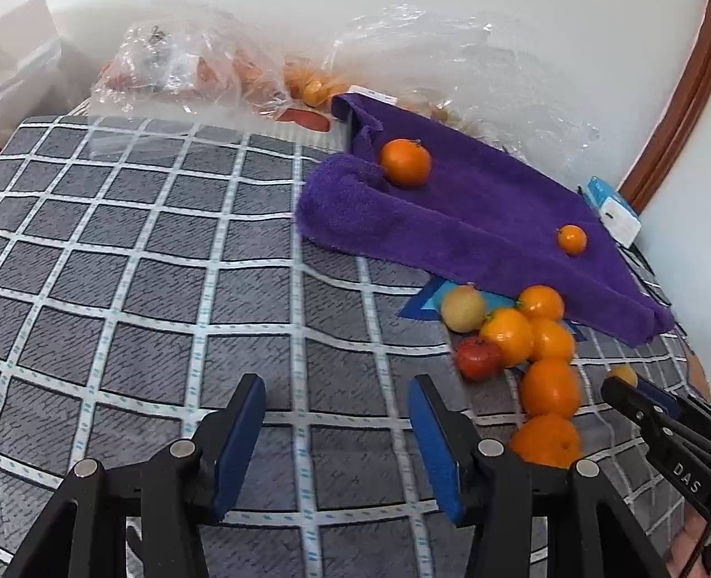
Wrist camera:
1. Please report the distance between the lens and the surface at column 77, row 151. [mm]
The depth is 173 millimetres.
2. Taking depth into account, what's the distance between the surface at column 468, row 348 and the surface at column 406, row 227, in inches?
Around 3.0 inches, point to point.
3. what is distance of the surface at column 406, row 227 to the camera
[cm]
About 19.3 centimetres from the camera.
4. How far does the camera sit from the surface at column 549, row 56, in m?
The camera is 0.393 metres from the surface at column 549, row 56.
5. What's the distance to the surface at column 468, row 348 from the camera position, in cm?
Approximately 16.4 centimetres.
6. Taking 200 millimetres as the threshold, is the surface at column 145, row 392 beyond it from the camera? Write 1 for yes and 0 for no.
0
